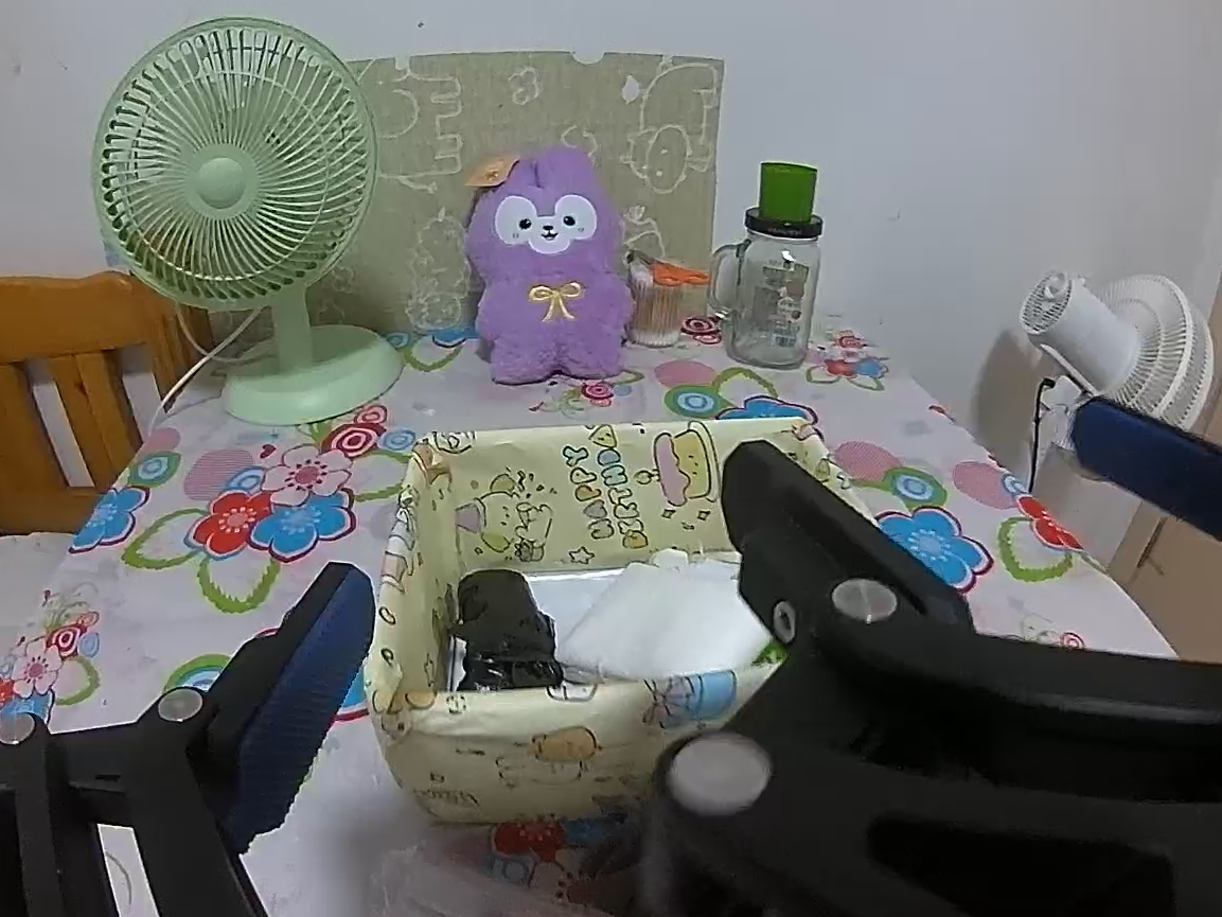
A person stands in front of the camera, facing it. Which of their hands, left or right, is farther from the green desk fan?
=> Left.
Swinging the camera right or left would put the green desk fan farther from the centre of view. Which is it?
=> Right.
In 'the green desk fan is ___ the camera than the green lid', which phrase, farther from or closer to, would make the sentence right?
=> Closer to.
Measuring how far the purple plush is from the green lid, with the tape's end hooked on the purple plush, which way does the tape run across the photo: left or right?
=> Right.
If a torch held at the camera lights two identical objects, which ends up lit more strongly, the green desk fan or the purple plush?
=> The green desk fan.
